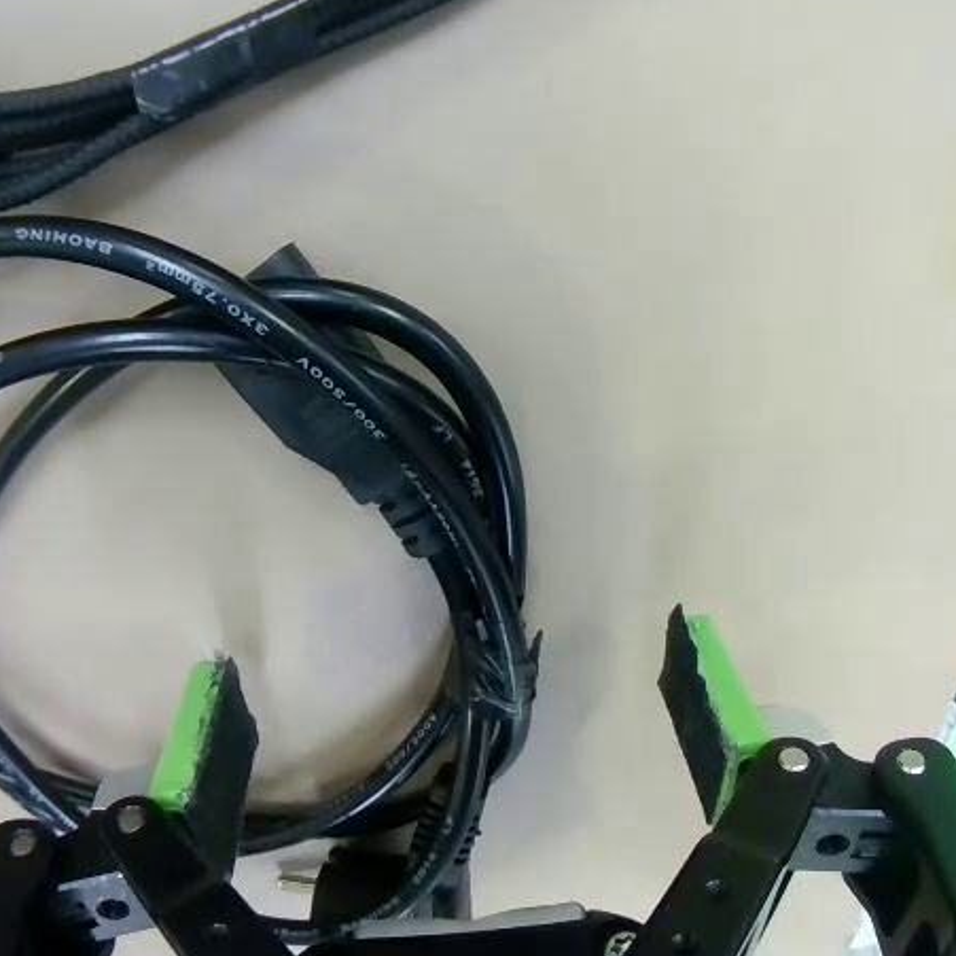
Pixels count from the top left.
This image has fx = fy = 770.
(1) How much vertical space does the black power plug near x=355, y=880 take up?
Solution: 2.6 centimeters.
